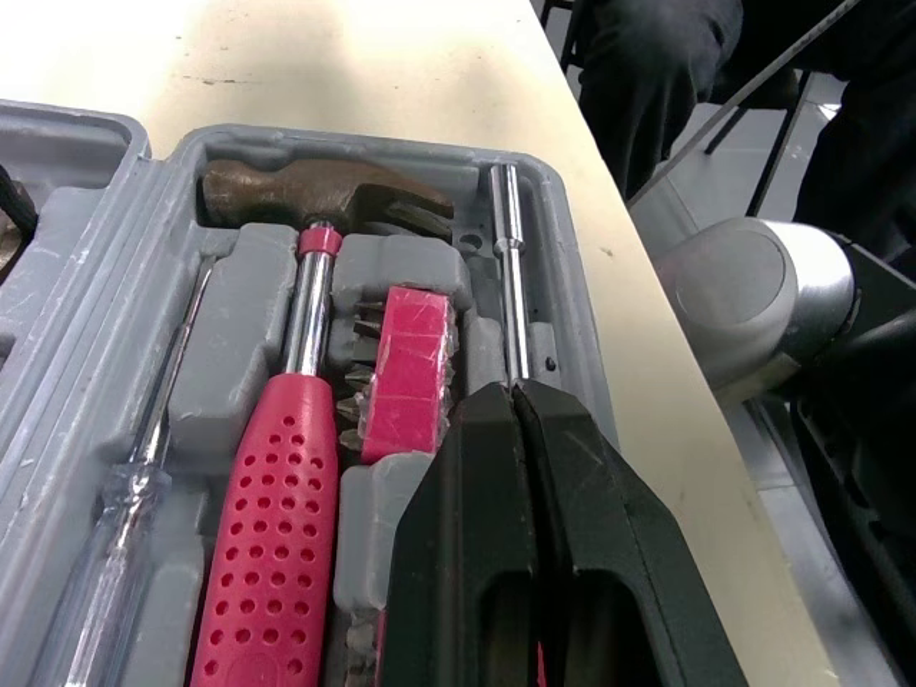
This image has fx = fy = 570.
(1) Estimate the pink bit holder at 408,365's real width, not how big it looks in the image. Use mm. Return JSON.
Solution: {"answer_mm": 18}
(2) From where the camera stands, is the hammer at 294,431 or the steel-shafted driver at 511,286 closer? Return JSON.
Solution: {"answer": "hammer"}
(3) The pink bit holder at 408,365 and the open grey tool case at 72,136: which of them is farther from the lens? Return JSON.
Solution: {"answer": "open grey tool case"}
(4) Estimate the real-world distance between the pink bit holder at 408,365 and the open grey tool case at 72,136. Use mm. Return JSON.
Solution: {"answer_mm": 127}
